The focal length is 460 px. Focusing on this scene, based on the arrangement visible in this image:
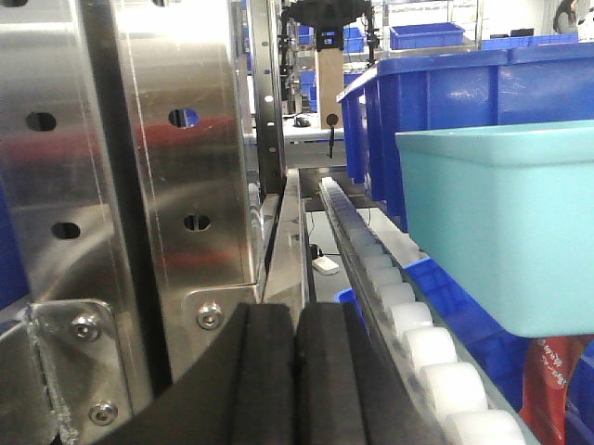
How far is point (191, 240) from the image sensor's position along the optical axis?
0.22m

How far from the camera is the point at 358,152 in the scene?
28.03 inches

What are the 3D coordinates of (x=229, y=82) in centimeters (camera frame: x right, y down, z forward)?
(-2.5, -5.2, 19.9)

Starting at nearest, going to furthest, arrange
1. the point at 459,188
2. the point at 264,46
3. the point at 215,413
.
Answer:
the point at 215,413
the point at 459,188
the point at 264,46

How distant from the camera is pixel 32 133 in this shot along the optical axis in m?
0.20

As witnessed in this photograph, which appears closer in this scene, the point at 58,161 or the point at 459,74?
the point at 58,161

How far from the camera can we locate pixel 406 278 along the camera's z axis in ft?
1.29

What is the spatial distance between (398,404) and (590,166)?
196mm

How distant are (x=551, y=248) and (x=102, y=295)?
0.23 m

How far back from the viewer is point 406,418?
72mm

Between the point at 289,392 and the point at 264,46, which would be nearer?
the point at 289,392

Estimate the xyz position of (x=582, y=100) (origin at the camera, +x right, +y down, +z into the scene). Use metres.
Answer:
(0.295, -0.101, 0.460)

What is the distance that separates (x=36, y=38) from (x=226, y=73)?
0.260 feet

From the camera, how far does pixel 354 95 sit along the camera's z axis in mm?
707

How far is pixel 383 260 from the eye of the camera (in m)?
0.45

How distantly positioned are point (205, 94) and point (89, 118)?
0.169ft

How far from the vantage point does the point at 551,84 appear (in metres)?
0.46

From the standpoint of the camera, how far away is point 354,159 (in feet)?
2.54

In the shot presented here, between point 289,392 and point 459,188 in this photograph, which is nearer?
point 289,392

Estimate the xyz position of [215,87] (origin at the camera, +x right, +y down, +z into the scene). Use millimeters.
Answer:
(-31, -50, 200)

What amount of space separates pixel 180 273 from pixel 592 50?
42.4 centimetres

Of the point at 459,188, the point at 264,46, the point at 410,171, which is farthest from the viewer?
the point at 264,46

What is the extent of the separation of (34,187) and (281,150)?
2.212ft
